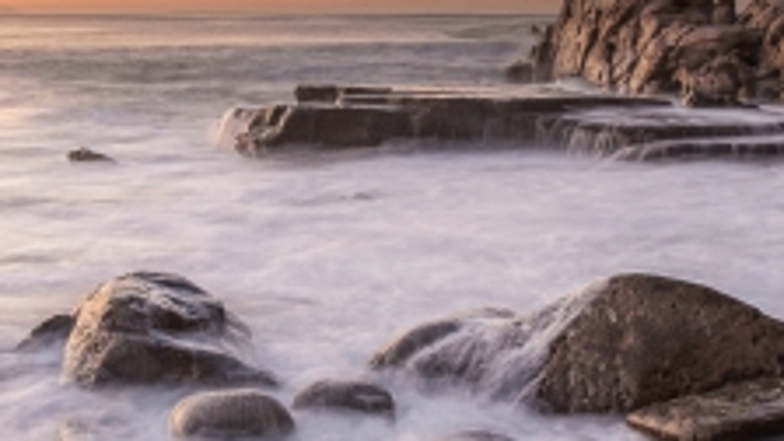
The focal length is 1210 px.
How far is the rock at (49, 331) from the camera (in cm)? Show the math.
Edge pixels: (17, 349), (74, 319)
True span ≈ 35.5 cm
Span in pixels = √((74 − 17)² + (349 − 319)²) = 64 px
Distance = focal length × true span ÷ span in pixels = 1210 × 35.5 ÷ 64 = 671.2 cm
